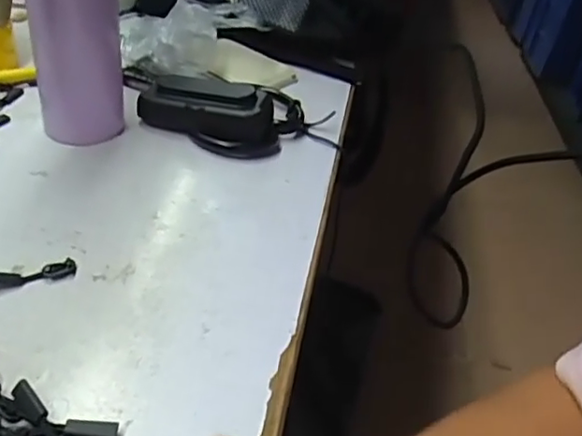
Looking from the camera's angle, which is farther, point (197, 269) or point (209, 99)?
point (209, 99)

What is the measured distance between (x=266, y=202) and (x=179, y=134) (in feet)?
0.335

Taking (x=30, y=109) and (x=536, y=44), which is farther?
(x=536, y=44)

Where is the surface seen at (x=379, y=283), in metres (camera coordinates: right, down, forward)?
(0.101, 0.076, 0.696)

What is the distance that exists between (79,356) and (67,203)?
12.7 cm

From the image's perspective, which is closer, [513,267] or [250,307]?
[250,307]

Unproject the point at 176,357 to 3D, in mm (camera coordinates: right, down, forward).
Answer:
(-61, 74, 307)

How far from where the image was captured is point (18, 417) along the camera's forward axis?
264 millimetres

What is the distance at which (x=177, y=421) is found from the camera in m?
0.280

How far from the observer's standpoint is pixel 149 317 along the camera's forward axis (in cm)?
32.1

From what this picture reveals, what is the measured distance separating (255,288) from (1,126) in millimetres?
250

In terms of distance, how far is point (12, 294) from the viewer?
1.050 ft

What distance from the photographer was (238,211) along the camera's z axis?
0.407 metres

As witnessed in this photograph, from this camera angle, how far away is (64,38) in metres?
0.402

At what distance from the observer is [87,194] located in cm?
39.7

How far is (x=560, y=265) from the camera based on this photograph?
1800 mm

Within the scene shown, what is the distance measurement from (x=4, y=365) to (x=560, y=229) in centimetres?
176.7

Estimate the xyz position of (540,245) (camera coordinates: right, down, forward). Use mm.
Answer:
(732, 79, 1815)

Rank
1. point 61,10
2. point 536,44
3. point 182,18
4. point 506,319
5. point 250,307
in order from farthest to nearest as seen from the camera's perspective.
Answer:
point 536,44 > point 506,319 > point 182,18 > point 61,10 > point 250,307

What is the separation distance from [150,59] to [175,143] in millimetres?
111

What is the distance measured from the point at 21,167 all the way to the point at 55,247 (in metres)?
0.090

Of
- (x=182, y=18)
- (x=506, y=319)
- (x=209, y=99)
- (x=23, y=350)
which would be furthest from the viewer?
(x=506, y=319)

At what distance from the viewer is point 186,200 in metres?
0.405
